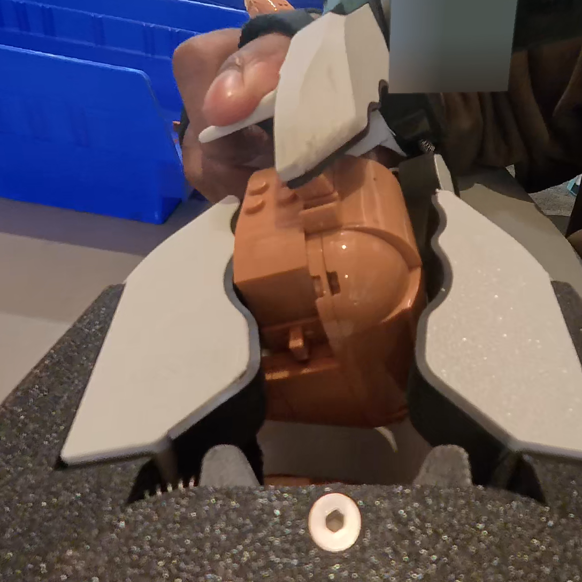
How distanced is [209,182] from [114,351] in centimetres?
11.7

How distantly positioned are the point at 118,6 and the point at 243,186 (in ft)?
1.049

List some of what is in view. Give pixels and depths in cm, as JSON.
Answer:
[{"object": "brown lego model", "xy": [326, 299], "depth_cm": 8.7}]

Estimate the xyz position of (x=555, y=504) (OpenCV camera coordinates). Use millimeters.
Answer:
(34, 26, 56)

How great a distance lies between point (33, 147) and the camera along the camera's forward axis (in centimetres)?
25.5

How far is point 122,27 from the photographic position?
380mm

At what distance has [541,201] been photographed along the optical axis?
0.421 metres

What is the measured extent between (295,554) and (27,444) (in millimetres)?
43

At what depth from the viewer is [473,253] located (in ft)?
0.310

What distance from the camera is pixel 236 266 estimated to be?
95 millimetres

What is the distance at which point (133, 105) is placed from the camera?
22.1cm

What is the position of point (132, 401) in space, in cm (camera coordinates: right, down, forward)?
(-2.4, 1.6, 7.4)

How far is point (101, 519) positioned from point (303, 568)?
0.088 feet

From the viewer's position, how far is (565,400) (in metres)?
0.066

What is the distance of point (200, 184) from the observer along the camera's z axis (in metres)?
0.188
